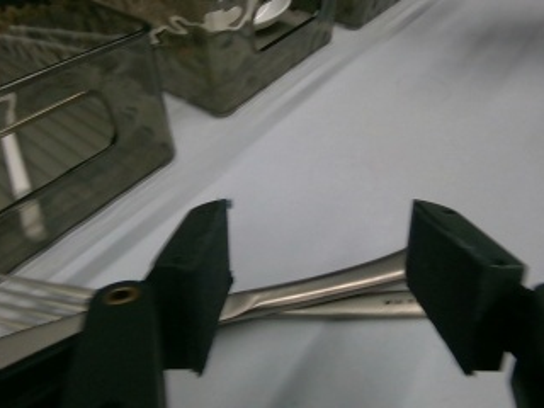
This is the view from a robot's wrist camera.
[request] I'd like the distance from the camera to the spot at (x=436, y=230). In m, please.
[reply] roughly 0.084 m
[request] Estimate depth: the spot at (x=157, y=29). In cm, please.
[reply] roughly 23.0 cm
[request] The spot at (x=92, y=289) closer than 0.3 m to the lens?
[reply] yes
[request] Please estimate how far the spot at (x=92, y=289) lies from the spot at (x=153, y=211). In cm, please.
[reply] roughly 4.9 cm
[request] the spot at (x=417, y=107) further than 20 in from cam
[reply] no
